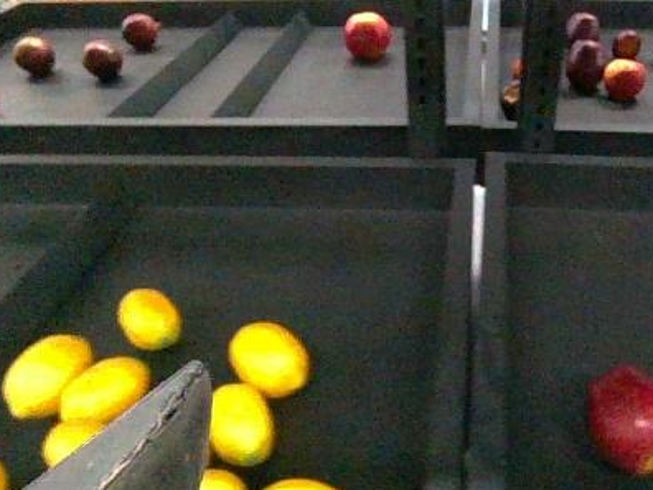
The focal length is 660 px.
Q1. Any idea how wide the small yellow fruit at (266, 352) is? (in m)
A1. about 0.087 m

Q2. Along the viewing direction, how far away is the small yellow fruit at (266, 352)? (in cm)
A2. about 63.1 cm

